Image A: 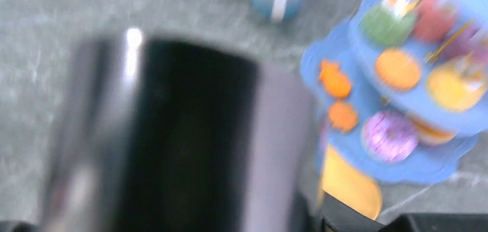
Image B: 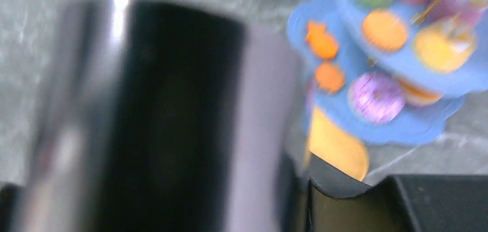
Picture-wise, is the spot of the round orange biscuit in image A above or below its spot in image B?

Below.

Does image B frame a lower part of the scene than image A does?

Yes.

